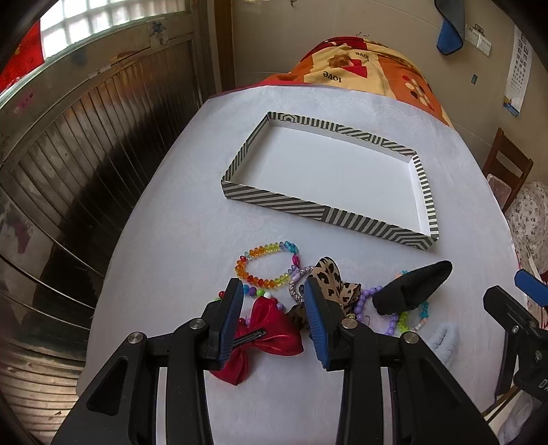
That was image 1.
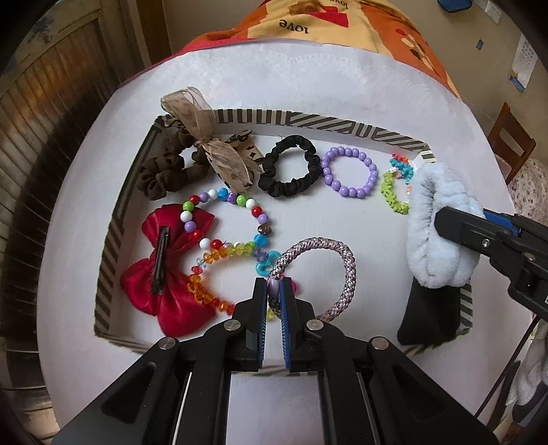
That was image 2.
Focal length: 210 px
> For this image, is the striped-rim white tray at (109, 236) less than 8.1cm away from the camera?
no
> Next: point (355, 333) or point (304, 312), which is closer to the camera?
point (304, 312)
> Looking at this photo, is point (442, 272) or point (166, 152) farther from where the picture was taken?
point (166, 152)
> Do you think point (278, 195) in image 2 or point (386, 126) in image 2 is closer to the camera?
point (278, 195) in image 2
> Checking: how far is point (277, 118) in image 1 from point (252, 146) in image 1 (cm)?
~10.3cm
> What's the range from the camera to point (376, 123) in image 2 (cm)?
~24.0cm
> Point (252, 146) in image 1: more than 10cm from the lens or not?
yes
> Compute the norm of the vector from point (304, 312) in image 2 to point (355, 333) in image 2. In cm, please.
~9.5cm
